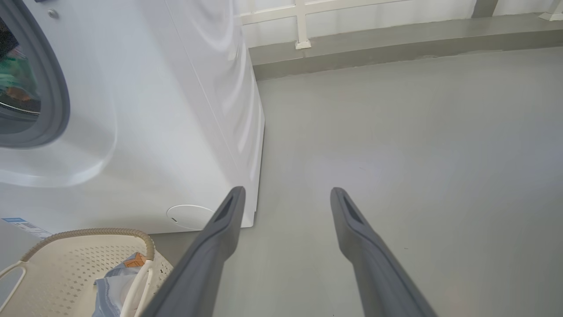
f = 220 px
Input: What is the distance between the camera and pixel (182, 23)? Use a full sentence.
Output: From the look of it, pixel (182, 23) is 24.4 centimeters from the camera.
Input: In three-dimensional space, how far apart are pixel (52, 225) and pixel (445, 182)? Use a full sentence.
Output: The actual distance between pixel (52, 225) and pixel (445, 182) is close to 93.5 centimeters.
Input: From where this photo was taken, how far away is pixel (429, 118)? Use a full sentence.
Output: Pixel (429, 118) sits 67.1 centimeters from the camera.
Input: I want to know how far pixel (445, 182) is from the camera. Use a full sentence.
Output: The range from the camera to pixel (445, 182) is 51.4 centimeters.
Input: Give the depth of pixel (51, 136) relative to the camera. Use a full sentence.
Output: The estimated depth of pixel (51, 136) from the camera is 30.8 centimeters.
